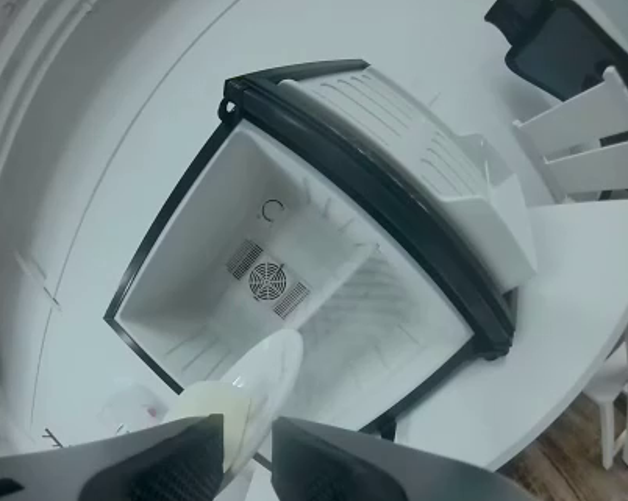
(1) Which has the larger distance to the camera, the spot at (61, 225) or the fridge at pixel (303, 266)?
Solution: My answer is the spot at (61, 225).
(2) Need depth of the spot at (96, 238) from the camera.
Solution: It's 0.956 metres away.
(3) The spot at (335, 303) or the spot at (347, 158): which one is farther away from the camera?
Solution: That's the spot at (335, 303).
